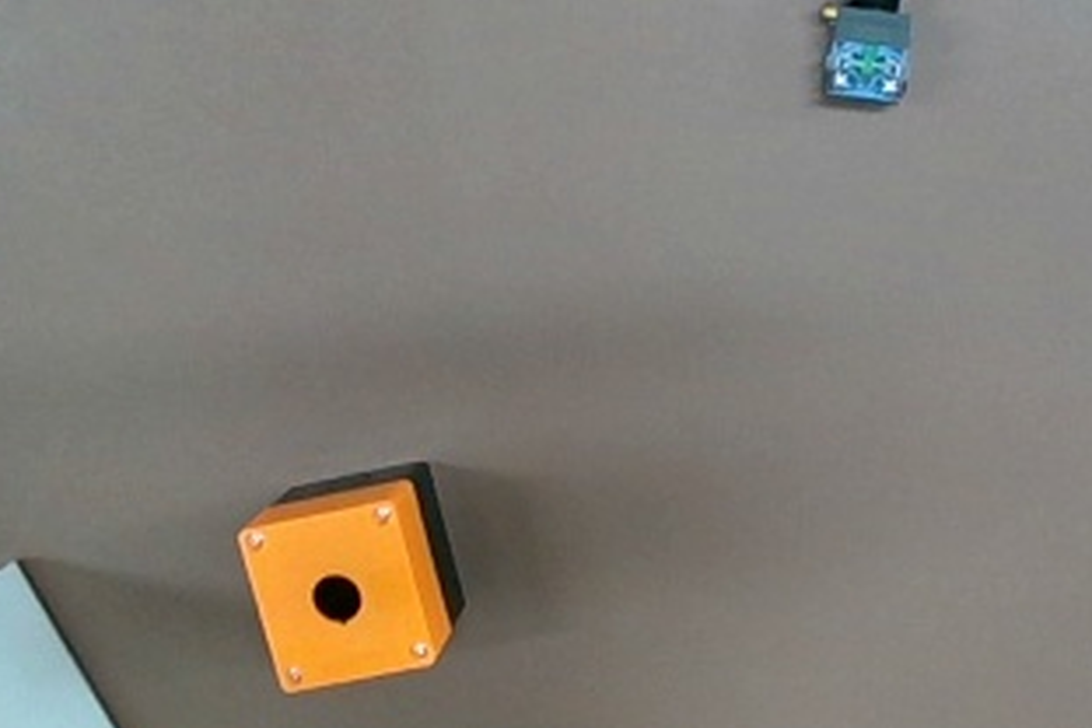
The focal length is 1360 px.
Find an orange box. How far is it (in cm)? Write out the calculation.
Pixel: (351, 565)
Edge pixels: (255, 606), (448, 554)
Span in the image = √((448 - 255)² + (606 - 554)²) = 200 px
Actual span ≈ 8.6 cm
Depth = focal length · actual span / span in the image = 1360 · 8.6 / 200 = 58.5 cm
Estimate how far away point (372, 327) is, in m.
0.64
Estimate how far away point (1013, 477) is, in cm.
64.2
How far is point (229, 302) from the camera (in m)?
0.64
